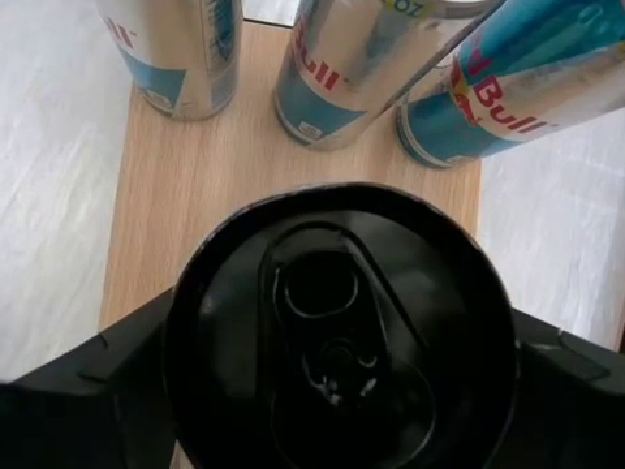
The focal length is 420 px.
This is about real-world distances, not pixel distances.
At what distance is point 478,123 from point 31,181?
0.243 m

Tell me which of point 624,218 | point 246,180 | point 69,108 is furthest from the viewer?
point 624,218

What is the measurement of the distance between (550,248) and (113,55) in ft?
1.039

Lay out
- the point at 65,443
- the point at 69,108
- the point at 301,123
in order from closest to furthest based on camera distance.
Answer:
the point at 65,443
the point at 301,123
the point at 69,108

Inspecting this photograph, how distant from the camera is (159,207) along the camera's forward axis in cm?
21.0

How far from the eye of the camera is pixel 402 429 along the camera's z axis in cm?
8.0

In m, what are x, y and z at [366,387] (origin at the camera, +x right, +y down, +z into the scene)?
(0.009, 0.027, 0.077)

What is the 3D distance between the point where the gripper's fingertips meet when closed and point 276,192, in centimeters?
12.2

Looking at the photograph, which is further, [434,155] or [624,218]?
[624,218]

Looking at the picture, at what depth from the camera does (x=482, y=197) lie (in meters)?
0.300

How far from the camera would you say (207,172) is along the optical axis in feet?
0.709

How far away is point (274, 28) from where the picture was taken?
229 mm

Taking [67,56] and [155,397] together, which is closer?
[155,397]

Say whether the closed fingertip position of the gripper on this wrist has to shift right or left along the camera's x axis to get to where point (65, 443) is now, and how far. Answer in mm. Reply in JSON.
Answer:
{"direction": "left", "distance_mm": 28}

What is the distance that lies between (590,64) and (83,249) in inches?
9.87

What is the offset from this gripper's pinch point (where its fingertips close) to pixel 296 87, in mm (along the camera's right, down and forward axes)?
(-6, -78, 64)

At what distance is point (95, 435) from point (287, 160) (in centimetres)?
18.5

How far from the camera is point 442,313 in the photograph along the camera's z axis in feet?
0.280

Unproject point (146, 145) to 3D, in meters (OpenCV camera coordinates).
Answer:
(-0.085, -0.046, 0.211)

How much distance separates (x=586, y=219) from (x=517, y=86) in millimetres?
212

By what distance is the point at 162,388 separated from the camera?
7.5 cm

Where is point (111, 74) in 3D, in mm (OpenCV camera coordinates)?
(-125, -100, 252)

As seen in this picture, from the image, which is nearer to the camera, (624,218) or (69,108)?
(69,108)

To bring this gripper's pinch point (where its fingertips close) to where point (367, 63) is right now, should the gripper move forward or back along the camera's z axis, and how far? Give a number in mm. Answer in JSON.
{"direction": "forward", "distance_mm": 24}

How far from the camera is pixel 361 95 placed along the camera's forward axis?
154mm

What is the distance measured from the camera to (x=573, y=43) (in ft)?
0.411

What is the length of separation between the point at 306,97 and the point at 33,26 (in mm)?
198
